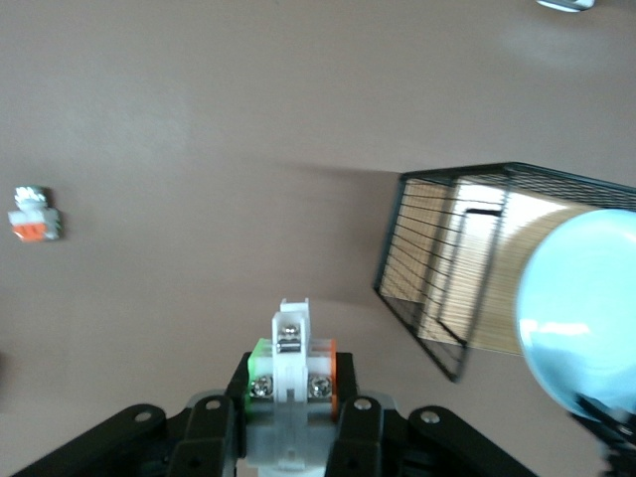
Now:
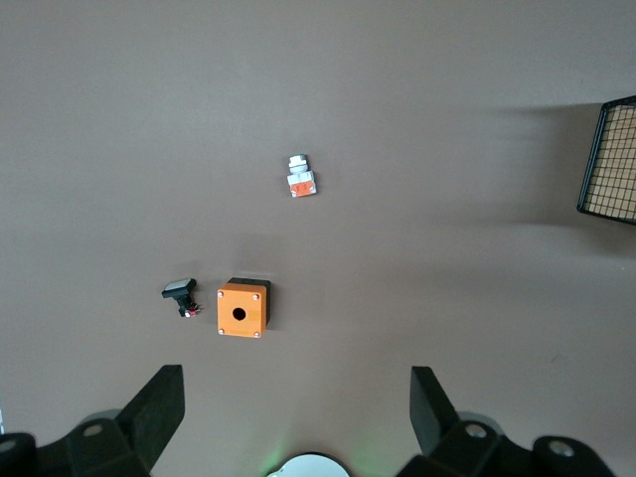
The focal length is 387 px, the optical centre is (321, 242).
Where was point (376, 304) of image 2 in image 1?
[135, 383]
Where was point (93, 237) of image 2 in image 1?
out of view
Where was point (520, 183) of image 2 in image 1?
[311, 251]
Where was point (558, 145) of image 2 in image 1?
[355, 213]
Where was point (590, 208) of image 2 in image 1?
[383, 291]
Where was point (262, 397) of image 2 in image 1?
out of view
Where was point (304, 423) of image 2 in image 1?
out of view
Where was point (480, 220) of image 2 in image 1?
[265, 290]
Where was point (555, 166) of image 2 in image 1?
[350, 236]
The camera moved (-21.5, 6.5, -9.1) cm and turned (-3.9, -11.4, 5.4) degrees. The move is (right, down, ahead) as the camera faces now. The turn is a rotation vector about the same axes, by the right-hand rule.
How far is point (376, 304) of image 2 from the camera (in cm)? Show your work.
In image 1: (135, 383)
Lens distortion: small
With the camera's turn undone = (135, 383) rotated by (3.9, 11.4, -5.4) degrees = (237, 357)
Parallax in x = 237 - 376 = -139 px
Pixels from centre = 237 - 321 = -84 px
Depth = (focal length × move right - pixels from centre × move ahead) / parallax = (387 × (-21.5) - (-84) × (-9.1)) / (-139) = (-8320.5 - 764.4) / (-139) = -9084.9 / (-139) = 65.4 cm
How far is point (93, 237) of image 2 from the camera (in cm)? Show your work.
In image 1: out of view, so can't triangulate
Depth by eye ≈ 67.6 cm
